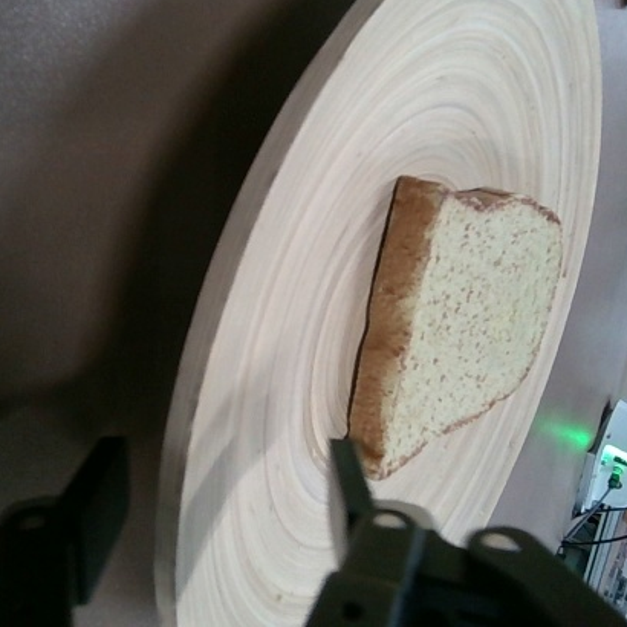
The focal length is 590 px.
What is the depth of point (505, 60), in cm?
23.1
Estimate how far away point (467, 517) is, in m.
0.33
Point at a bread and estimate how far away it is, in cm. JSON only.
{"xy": [465, 305], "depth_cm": 25.0}
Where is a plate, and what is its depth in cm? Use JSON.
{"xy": [488, 77], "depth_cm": 22.9}
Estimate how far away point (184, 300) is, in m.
0.17
